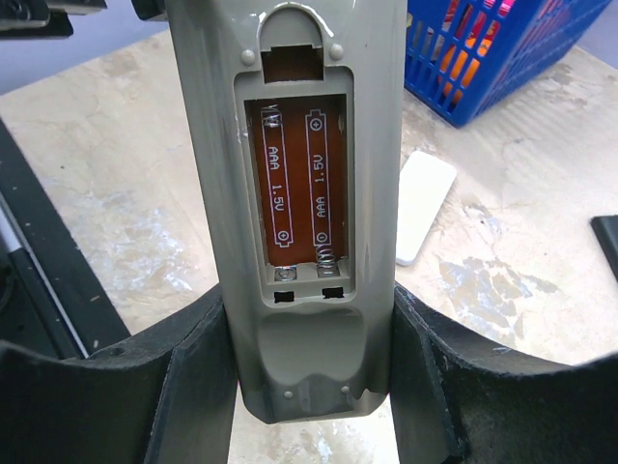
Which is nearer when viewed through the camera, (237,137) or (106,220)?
(237,137)

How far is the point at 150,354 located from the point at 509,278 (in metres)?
0.37

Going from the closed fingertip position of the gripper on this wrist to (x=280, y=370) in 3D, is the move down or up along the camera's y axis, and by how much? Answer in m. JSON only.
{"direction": "down", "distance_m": 0.020}

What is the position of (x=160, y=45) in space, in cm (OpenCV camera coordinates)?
(-21.0, -25.9, 50.8)

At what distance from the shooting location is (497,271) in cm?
37.1

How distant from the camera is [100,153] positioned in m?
0.42

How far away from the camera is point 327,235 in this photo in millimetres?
101

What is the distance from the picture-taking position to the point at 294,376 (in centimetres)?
10.9

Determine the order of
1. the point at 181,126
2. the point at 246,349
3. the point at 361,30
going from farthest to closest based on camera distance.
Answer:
1. the point at 181,126
2. the point at 246,349
3. the point at 361,30

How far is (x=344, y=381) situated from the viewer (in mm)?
111

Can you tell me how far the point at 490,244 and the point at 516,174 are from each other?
10.4cm

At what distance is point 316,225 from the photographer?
0.10 m

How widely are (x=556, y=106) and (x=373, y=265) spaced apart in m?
0.52

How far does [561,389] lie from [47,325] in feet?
1.27

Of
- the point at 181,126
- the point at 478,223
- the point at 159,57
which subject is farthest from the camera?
the point at 159,57

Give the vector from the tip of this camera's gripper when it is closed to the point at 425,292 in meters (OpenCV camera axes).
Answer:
(0.104, 0.033, 0.207)

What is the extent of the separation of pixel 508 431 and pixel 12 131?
0.55 metres

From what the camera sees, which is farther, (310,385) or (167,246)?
(167,246)

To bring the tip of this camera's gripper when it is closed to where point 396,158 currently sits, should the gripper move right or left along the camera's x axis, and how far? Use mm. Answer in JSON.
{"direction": "right", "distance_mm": 20}

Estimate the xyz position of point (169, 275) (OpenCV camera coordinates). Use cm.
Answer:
(-13.7, 3.4, 35.2)

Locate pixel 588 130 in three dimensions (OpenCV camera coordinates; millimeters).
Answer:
(341, -134, 471)

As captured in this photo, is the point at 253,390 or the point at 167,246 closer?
the point at 253,390

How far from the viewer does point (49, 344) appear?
31.5cm

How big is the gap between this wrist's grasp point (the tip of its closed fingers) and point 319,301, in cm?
4.9

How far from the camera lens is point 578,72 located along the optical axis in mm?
524

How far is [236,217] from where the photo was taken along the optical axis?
0.09m

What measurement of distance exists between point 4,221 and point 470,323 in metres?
0.46
